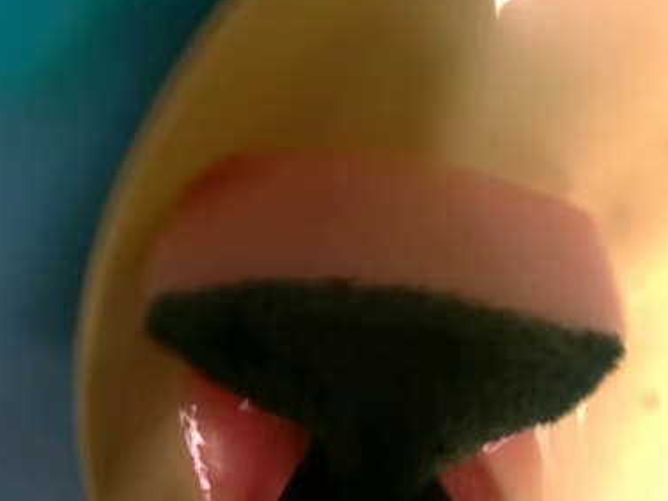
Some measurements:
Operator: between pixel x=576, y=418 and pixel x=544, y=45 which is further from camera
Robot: pixel x=576, y=418
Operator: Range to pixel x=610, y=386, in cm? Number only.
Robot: 9.3
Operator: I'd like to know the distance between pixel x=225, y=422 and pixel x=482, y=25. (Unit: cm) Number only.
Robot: 7.2
